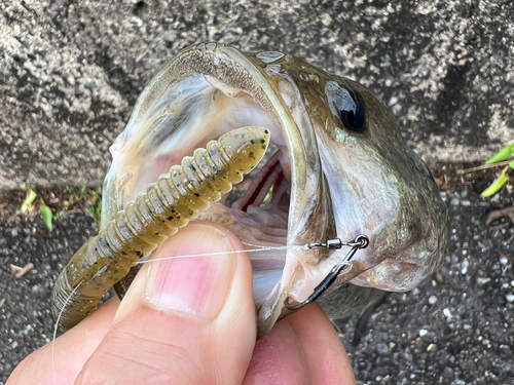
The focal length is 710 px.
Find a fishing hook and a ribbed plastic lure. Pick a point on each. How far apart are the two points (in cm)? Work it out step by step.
Fishing hook: at (335, 269), depth ≈ 15.4 cm
Ribbed plastic lure: at (153, 220), depth ≈ 15.8 cm
Offset across the image ≈ 4.1 cm
Depth offset = 15.8 − 15.4 = 0.4 cm
Straight-line distance = √(offset across the image² + depth offset²) = √(4.1² + 0.4²) = 4.1 cm
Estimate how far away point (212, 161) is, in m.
0.153
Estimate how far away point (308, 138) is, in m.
0.145
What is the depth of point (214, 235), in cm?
16.2
